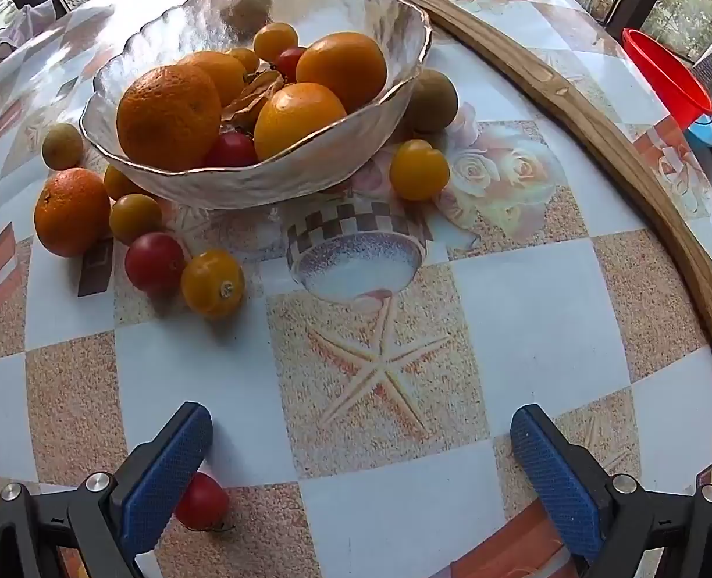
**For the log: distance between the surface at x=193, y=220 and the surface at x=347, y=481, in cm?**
11

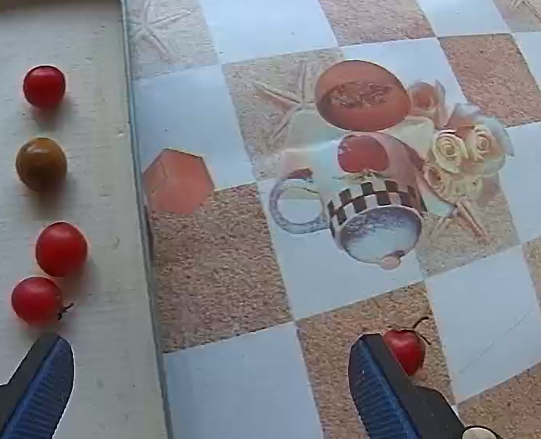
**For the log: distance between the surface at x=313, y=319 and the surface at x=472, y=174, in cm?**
12

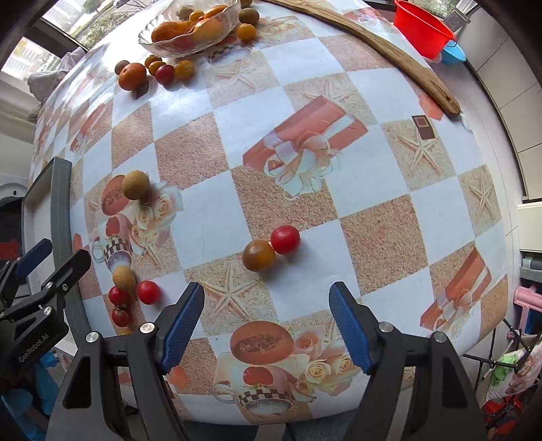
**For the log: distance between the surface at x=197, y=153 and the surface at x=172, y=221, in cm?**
6

